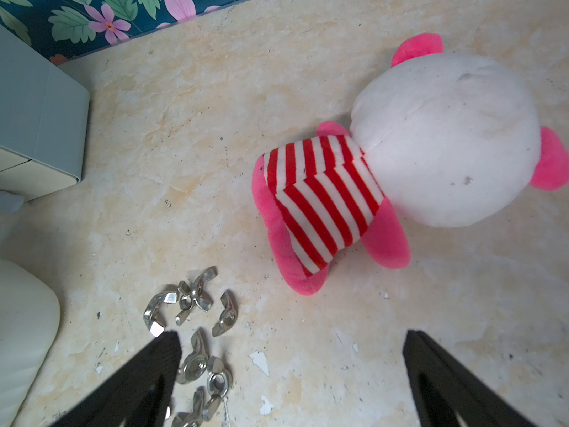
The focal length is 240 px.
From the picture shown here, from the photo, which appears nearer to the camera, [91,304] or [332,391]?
[332,391]

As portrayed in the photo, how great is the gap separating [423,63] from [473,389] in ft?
0.54

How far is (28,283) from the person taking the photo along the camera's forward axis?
0.22 m

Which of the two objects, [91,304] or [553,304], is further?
[91,304]

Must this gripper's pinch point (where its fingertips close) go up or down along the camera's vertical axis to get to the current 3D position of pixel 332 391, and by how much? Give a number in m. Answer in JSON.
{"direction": "down", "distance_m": 0.074}

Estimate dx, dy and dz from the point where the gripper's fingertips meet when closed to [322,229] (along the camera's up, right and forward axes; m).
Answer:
(0.040, 0.024, 0.053)

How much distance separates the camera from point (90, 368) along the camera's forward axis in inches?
9.04

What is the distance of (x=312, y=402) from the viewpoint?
18.1cm

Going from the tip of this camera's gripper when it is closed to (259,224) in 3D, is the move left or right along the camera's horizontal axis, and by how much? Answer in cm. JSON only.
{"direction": "left", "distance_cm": 2.3}

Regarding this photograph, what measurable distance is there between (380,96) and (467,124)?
0.05m

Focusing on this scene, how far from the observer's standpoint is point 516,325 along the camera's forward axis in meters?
0.17

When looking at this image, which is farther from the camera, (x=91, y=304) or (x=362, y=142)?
(x=91, y=304)

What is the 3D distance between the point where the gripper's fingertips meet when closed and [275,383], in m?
0.12

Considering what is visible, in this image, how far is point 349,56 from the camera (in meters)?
0.26

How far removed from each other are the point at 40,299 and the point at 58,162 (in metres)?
0.13

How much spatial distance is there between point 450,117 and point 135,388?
0.18 m

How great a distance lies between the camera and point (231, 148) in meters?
0.26

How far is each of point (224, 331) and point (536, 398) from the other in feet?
0.71

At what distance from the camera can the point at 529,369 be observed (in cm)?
16.0

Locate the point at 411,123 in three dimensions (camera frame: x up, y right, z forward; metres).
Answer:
(0.049, 0.074, 0.140)

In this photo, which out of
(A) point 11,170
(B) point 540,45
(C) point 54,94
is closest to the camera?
(B) point 540,45

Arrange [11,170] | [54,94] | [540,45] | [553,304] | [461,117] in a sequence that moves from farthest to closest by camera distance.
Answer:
1. [54,94]
2. [11,170]
3. [540,45]
4. [553,304]
5. [461,117]

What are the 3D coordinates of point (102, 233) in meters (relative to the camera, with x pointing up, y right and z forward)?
(-0.022, -0.208, 0.270)

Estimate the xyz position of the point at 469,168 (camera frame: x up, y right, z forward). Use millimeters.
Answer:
(23, 101, 131)

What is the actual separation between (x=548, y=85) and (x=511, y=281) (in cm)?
16.4

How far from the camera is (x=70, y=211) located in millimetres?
291

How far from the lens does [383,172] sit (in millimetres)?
147
